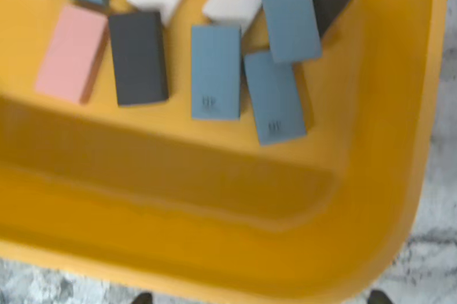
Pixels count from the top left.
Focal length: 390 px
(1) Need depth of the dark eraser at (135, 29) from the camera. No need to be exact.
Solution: 8 inches
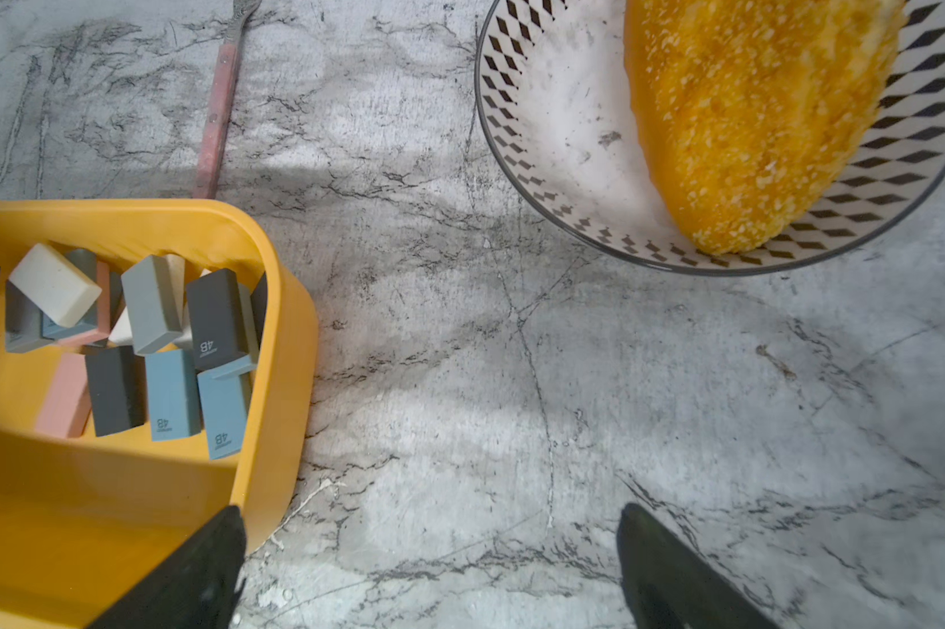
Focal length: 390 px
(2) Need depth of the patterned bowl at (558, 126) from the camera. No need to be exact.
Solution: 9 inches
